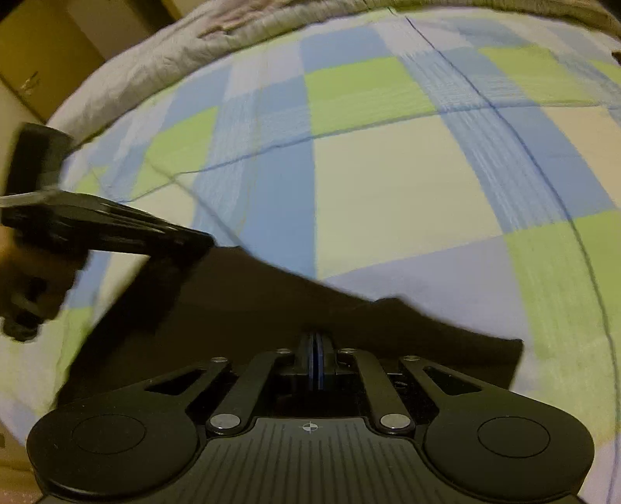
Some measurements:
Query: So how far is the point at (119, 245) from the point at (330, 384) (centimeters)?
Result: 21.5 cm
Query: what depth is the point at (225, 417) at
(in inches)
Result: 2.3 in
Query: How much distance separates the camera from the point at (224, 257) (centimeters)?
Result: 25.6 cm
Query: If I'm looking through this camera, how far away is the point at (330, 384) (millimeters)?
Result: 95 mm
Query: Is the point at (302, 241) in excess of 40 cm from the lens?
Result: nope
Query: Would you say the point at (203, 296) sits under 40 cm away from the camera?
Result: yep
